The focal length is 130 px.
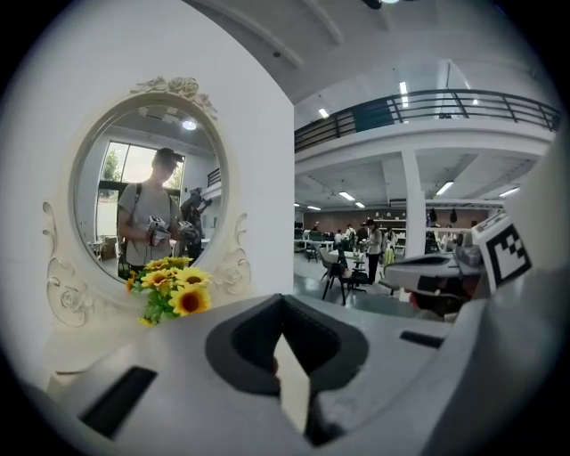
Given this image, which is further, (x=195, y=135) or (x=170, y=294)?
(x=195, y=135)

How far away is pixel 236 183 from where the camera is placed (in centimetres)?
44.9

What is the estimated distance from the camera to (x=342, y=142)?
2.26 m

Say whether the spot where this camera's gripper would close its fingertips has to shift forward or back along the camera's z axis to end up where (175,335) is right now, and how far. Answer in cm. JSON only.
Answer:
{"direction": "back", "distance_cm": 6.8}

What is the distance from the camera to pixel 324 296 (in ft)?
6.40

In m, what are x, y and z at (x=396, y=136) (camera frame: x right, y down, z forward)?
(1.899, -1.549, 1.595)

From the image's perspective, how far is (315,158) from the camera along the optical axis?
2.79 metres

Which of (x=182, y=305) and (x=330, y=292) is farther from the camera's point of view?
(x=330, y=292)

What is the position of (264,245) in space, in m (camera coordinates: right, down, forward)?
(-0.084, 0.075, 0.592)

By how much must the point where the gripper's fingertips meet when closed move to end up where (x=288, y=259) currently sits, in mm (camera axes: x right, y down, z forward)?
(17, 125, 648)

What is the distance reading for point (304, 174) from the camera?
319.5cm

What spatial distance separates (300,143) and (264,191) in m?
3.28

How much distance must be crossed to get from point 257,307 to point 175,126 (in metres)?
0.55

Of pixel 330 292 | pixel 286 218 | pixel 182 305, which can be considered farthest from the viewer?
pixel 330 292

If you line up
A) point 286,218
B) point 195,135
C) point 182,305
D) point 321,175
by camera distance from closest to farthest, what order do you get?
point 182,305 → point 195,135 → point 286,218 → point 321,175

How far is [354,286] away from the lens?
2.50 meters

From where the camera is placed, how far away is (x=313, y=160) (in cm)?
283.8

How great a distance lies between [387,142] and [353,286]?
2.80 meters

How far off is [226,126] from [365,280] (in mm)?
2957

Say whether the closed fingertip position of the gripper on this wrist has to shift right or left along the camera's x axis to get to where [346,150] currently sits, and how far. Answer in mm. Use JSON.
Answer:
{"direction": "right", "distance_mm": 1230}

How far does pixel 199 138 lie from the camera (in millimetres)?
363

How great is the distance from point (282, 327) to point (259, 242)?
481 mm

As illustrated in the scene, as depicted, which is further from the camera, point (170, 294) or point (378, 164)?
point (378, 164)

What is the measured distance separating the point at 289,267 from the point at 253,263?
30.2cm

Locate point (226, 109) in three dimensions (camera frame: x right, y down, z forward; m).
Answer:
(-0.215, -0.451, 0.384)

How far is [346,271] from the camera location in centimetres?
191.6

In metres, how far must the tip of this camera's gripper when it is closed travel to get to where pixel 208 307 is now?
0.26
